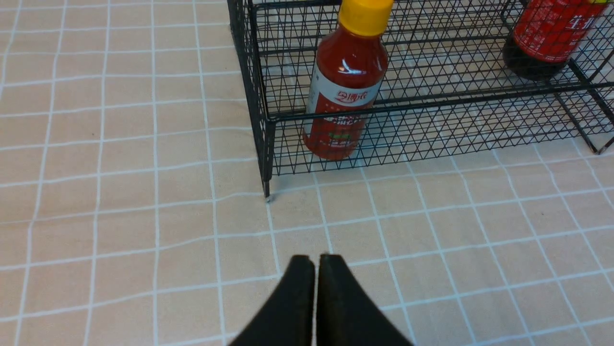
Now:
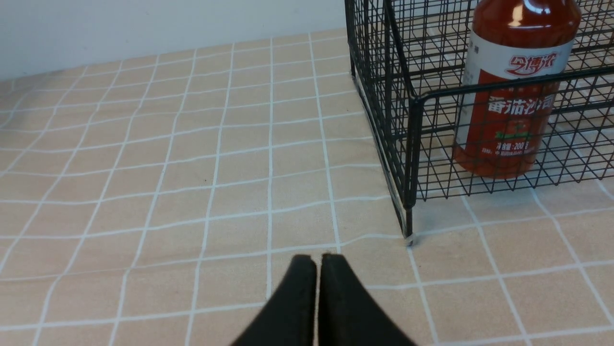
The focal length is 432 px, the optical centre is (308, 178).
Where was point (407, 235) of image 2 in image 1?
[266, 195]
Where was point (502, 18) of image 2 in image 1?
[335, 63]
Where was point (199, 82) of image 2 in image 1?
[75, 17]
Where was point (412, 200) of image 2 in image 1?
[269, 176]
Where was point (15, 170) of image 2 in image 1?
out of view
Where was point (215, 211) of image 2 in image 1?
[106, 167]
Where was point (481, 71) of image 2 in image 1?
[320, 93]
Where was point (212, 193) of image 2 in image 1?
[100, 148]
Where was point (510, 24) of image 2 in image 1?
[340, 68]
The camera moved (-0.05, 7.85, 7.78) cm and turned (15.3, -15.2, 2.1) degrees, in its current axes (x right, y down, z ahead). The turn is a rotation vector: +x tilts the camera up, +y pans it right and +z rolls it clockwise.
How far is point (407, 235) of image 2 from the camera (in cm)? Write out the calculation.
Same point in image 1: (266, 195)
Lens distortion: small
Corrected for the turn = (266, 195) rotated by (-15.3, 15.2, -2.1) degrees = (386, 316)
Disparity in y = 316 - 235 = 81 px
Pixels from centre = 316 - 178 = 138 px
Depth = (focal length * move down - pixels from centre * move ahead) / disparity = (432 * 7.85 - 138 * 7.78) / 81 = (3391.2 - 1073.64) / 81 = 2317.56 / 81 = 28.6 cm
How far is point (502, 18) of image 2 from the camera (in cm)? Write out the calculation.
Same point in image 1: (335, 63)
Lens distortion: small
Corrected for the turn = (335, 63) rotated by (-15.3, 15.2, -2.1) degrees = (450, 176)
Disparity in y = 176 - 18 = 158 px
Pixels from centre = 176 - 178 = -2 px
Depth = (focal length * move down - pixels from centre * move ahead) / disparity = (432 * 7.85 - (-2) * 7.78) / 158 = (3391.2 - (-15.56)) / 158 = 3406.76 / 158 = 21.6 cm
